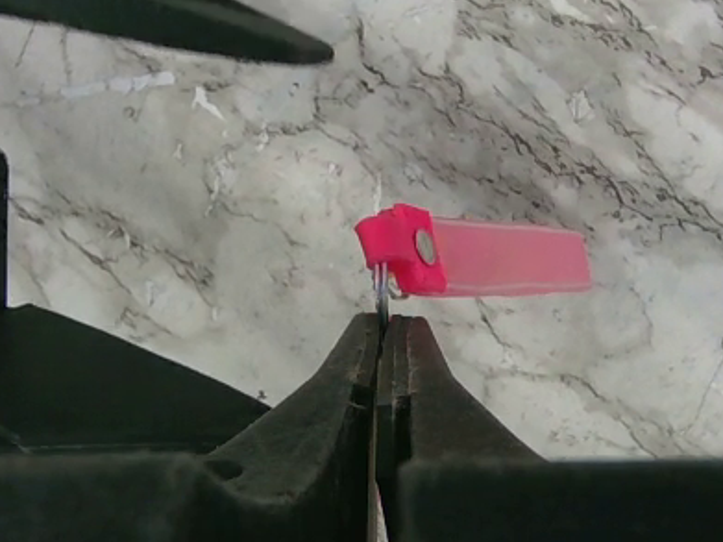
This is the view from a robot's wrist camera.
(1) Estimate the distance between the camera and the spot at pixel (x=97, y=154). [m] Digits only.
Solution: 0.342
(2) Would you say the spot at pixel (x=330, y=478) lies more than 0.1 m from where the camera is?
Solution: no
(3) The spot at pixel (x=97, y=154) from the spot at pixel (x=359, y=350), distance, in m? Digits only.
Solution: 0.261
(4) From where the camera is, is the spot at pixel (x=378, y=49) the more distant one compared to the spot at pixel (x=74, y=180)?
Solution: no
